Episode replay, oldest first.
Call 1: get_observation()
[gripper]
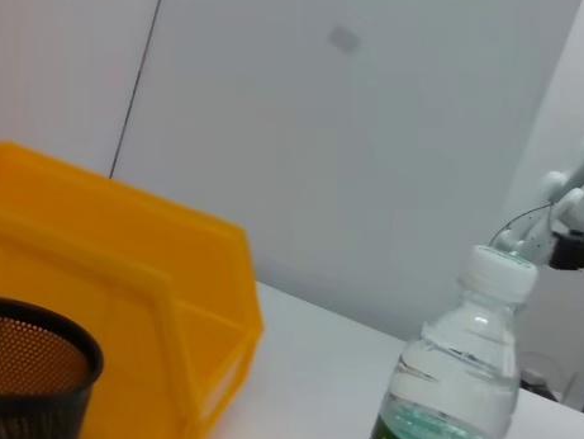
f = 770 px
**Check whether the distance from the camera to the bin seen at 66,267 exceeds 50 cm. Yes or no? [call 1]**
No

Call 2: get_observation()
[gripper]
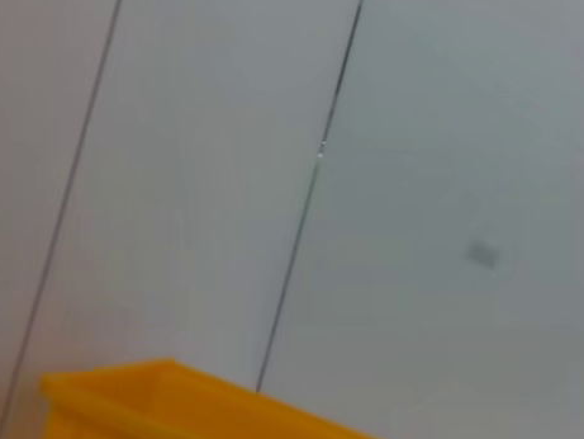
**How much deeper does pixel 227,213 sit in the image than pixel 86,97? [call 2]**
~19.5 cm

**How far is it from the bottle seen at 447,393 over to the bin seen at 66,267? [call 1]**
~19.4 cm

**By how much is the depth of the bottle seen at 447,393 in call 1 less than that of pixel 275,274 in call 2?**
46.1 cm

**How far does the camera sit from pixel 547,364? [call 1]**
~220.2 cm

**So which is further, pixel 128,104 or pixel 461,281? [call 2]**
Pixel 461,281

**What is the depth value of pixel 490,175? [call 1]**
~76.7 cm

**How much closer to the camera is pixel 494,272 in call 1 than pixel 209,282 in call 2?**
32.7 cm

